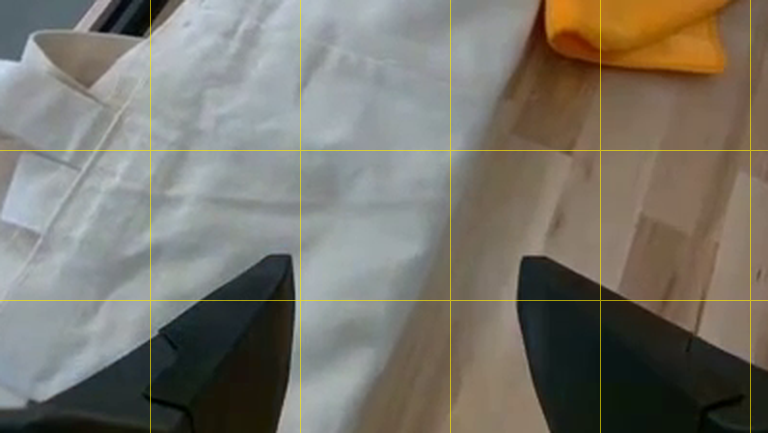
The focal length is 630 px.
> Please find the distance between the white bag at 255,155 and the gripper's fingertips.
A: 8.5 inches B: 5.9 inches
A
